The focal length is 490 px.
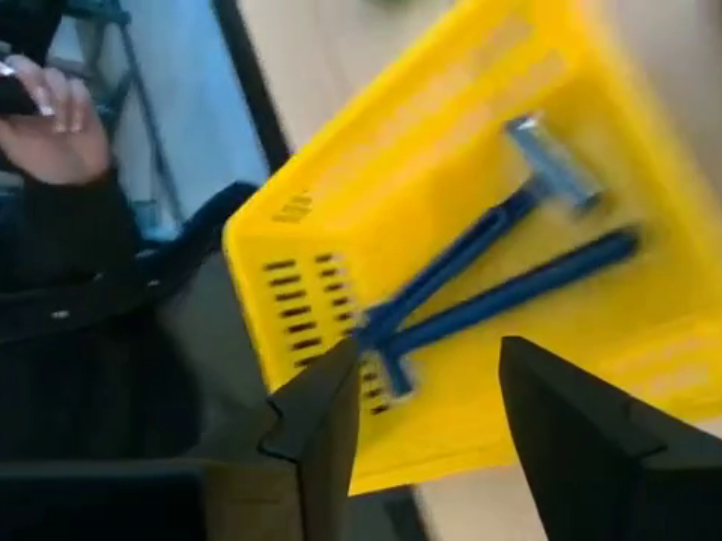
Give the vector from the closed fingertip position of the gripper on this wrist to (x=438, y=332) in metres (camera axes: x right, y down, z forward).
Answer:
(0.012, 0.005, 0.075)

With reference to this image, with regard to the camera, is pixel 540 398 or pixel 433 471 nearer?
pixel 540 398

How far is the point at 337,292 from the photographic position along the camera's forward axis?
210mm

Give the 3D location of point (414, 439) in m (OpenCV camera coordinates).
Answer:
(0.020, 0.062, 0.176)

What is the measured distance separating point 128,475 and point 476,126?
15.7 centimetres

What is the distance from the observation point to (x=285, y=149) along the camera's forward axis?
0.829 feet

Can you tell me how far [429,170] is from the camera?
188mm

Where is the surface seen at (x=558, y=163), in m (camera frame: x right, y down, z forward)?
(0.063, -0.034, 0.152)

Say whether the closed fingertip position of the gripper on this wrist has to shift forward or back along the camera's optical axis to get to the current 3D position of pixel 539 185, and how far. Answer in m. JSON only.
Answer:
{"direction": "forward", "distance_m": 0.053}

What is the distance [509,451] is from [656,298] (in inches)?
2.60

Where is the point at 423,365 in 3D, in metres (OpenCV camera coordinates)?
(0.026, 0.039, 0.199)

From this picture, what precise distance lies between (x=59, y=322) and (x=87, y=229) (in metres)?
0.10

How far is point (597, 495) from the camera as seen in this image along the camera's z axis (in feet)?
0.21

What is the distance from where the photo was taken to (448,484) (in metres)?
0.20

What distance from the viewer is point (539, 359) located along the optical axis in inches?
3.52

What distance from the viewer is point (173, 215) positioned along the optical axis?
75.86 inches

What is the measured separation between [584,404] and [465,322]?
0.11 meters

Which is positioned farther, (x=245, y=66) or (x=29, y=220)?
(x=29, y=220)

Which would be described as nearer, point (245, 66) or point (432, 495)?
point (432, 495)

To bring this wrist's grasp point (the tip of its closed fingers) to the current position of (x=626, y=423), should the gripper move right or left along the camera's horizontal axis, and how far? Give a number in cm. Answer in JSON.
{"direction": "right", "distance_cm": 1.9}

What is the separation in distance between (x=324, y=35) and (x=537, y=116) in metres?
0.12

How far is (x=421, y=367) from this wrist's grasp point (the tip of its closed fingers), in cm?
9.4

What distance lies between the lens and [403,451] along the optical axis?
0.536 feet

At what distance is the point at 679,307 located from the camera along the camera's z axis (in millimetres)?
137

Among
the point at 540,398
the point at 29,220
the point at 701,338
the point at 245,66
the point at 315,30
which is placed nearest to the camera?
the point at 540,398

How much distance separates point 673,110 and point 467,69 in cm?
6.1

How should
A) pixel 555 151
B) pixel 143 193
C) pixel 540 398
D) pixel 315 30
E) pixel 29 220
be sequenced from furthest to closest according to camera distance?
pixel 143 193, pixel 29 220, pixel 315 30, pixel 555 151, pixel 540 398
